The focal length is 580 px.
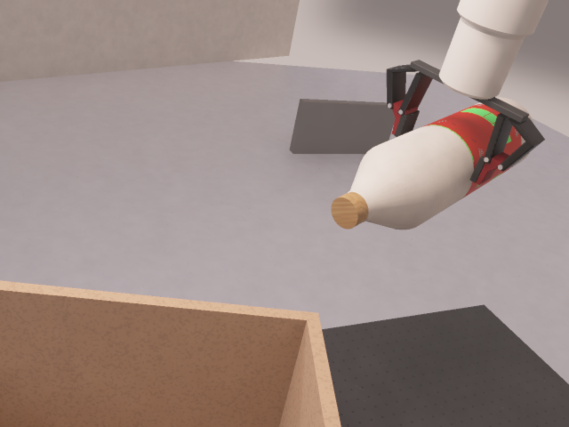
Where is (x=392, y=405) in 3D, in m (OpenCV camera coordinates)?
(0.125, 0.222, 0.671)

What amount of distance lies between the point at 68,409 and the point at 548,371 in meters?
0.623

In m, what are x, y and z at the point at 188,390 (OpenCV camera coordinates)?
(-0.074, 0.138, 0.450)

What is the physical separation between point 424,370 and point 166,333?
0.425 metres

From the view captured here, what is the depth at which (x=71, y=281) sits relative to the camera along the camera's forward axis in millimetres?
2038

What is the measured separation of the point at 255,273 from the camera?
7.521 ft

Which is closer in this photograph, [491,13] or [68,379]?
[68,379]

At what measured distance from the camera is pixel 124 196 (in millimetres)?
2633

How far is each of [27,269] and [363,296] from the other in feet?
4.115

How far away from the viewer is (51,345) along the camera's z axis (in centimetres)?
41.8

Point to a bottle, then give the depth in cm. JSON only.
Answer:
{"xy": [422, 171], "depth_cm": 52.9}

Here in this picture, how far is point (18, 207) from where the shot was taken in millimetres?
2386

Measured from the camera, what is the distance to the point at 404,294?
93.08 inches

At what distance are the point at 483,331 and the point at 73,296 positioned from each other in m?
0.622

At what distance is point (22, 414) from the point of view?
44.8 cm

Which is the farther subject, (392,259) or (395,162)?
(392,259)

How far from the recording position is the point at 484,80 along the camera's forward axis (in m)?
0.524

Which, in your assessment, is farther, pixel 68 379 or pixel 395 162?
pixel 395 162
